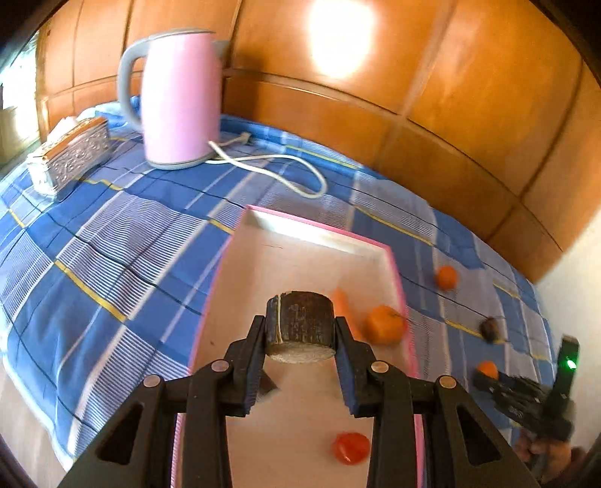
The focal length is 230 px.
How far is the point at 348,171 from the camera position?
0.462 m

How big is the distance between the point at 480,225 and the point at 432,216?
21.6cm

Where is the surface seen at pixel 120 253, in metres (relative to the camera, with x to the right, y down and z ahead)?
(-0.200, -0.009, 0.204)

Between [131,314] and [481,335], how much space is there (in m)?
0.468

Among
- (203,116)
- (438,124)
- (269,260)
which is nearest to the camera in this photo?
(269,260)

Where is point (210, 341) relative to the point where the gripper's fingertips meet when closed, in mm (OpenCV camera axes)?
(-73, 32, 43)

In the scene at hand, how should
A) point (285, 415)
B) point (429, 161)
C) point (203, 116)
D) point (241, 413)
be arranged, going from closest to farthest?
point (241, 413) → point (285, 415) → point (203, 116) → point (429, 161)

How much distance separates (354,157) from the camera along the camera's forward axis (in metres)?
0.458

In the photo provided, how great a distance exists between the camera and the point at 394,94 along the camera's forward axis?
335mm

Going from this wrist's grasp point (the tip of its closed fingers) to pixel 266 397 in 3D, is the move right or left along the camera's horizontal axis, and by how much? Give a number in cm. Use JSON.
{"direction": "left", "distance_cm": 2.5}

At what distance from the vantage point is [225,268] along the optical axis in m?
0.203

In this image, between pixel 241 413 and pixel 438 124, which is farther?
pixel 438 124

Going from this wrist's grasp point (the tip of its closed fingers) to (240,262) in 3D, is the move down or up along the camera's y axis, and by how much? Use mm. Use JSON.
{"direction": "up", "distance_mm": 34}

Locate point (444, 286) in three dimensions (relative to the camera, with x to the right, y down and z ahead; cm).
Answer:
(22.4, 3.8, 30.2)

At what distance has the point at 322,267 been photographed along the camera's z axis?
0.874 ft

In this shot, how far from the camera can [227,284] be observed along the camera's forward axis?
20.6 cm

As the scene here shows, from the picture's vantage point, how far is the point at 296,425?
15.0 centimetres

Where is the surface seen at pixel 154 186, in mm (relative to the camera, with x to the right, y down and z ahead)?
(-218, -114, 290)

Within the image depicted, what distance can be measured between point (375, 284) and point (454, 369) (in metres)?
0.159

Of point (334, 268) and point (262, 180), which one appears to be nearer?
point (334, 268)

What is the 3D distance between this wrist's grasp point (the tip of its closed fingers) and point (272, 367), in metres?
0.075

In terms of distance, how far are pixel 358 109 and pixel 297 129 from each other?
0.138 m

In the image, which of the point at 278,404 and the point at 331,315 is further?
the point at 278,404

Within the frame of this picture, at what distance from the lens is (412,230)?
0.381 meters

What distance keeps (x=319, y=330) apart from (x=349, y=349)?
0.057 feet

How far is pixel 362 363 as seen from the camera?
78 millimetres

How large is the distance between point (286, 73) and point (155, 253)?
16.38 inches
